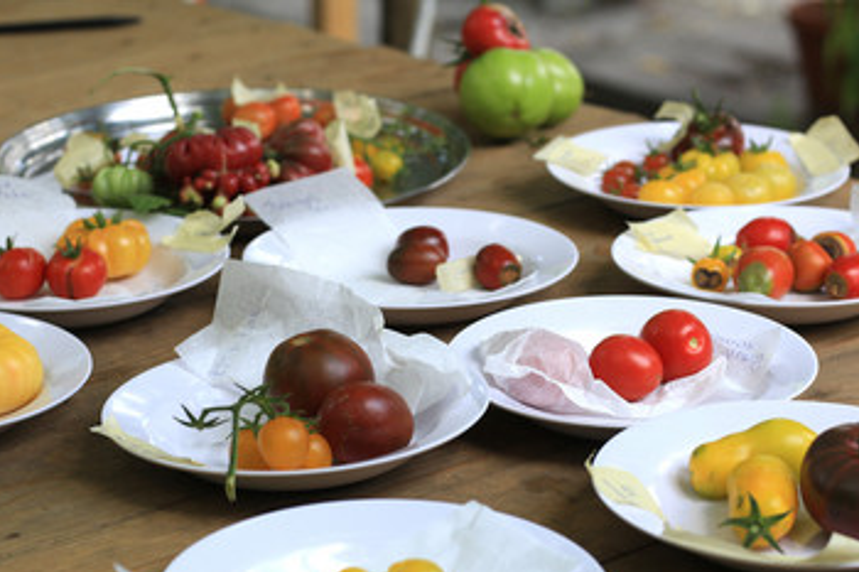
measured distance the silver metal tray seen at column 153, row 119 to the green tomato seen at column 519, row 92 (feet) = 1.0
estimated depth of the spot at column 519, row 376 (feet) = 4.8
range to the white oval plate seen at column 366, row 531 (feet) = 4.3
